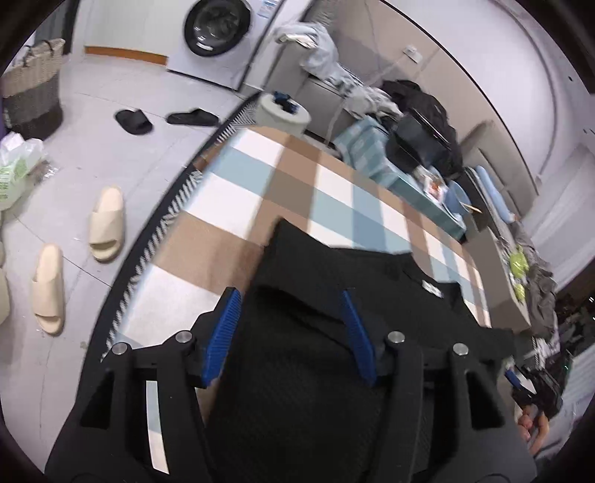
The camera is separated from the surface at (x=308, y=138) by 53 inches.
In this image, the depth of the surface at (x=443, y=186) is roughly 35 inches.
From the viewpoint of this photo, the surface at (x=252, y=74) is 51 inches away.
